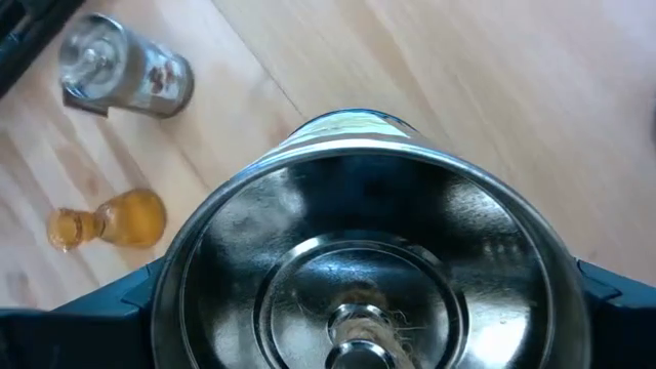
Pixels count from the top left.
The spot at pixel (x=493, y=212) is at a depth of 7.3 cm.
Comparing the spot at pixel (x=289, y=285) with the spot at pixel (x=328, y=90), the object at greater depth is the spot at pixel (x=328, y=90).
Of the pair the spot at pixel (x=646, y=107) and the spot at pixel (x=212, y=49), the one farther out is the spot at pixel (x=212, y=49).
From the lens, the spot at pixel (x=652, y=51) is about 26.1 cm away.
